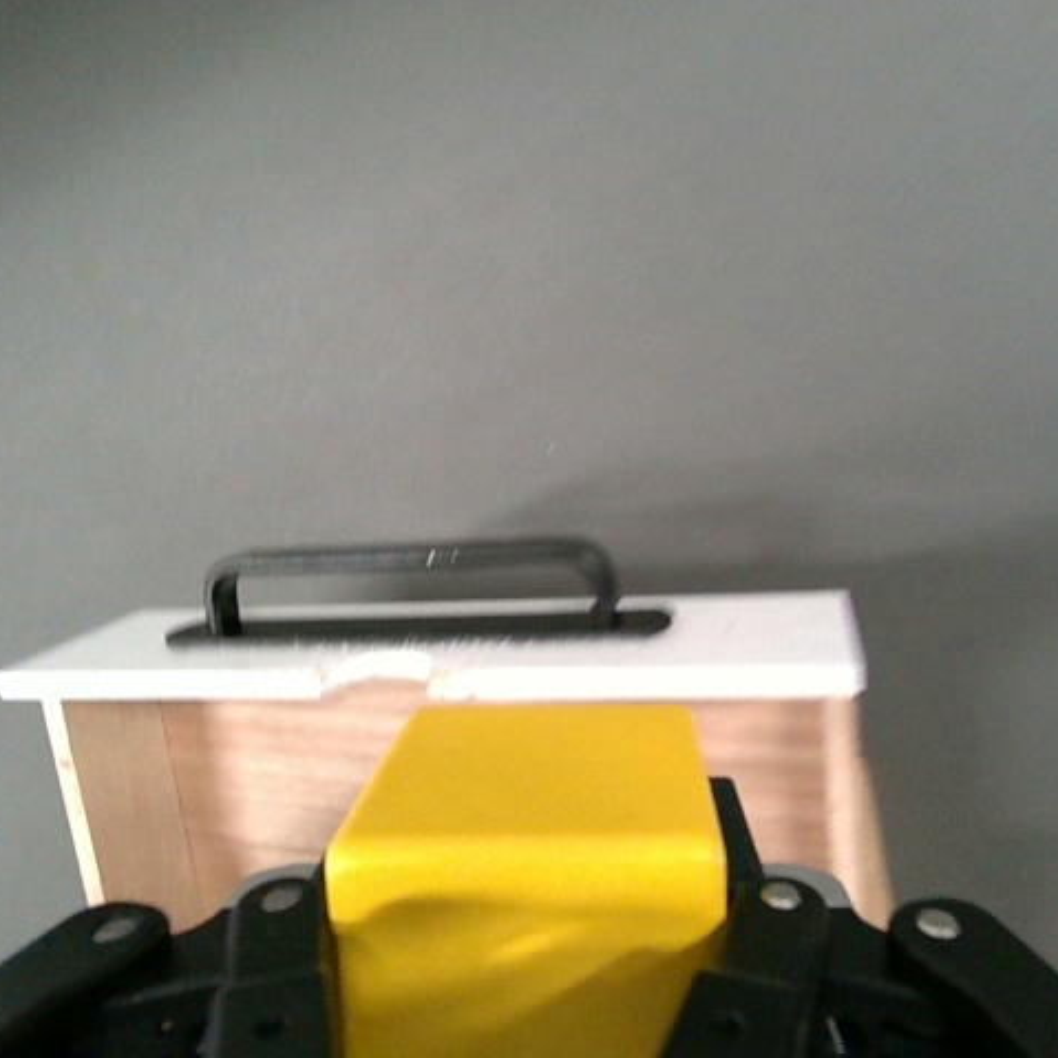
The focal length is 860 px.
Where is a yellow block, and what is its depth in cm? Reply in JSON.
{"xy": [529, 869], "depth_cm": 10.4}
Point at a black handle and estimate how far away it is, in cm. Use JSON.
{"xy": [573, 551], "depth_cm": 30.1}
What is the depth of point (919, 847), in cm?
46.0
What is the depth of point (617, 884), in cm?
10.4
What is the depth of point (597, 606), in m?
0.302
